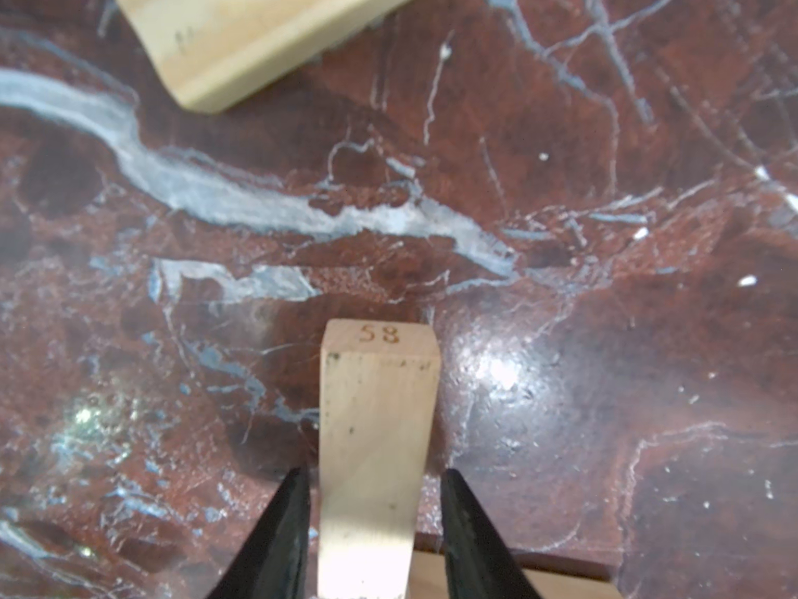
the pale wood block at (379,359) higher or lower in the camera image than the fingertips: Higher.
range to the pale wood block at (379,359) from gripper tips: 45 mm.
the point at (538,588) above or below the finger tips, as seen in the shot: Below.
